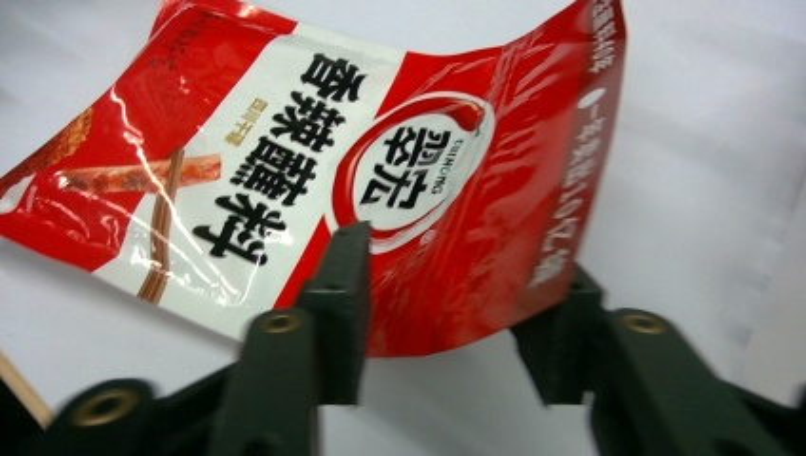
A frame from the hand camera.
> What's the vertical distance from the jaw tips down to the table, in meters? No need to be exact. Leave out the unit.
0.04
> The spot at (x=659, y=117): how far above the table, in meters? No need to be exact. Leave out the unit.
0.00
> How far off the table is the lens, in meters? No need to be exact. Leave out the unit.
0.14
